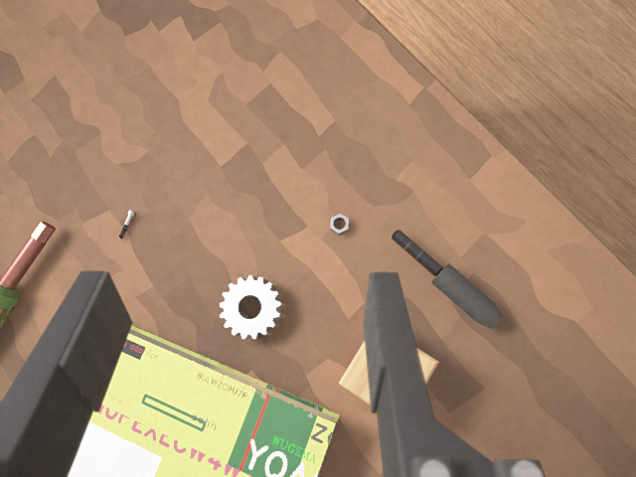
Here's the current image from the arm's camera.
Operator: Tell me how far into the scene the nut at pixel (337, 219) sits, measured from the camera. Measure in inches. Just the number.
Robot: 9.2
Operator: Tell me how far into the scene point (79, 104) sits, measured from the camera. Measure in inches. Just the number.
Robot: 10.8
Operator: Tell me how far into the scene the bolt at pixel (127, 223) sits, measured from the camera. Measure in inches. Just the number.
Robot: 9.8
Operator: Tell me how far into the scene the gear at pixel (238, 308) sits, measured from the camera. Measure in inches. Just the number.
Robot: 8.8
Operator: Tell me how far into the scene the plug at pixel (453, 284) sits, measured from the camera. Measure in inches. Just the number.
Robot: 8.2
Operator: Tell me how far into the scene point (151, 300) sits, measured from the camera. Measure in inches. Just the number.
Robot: 9.5
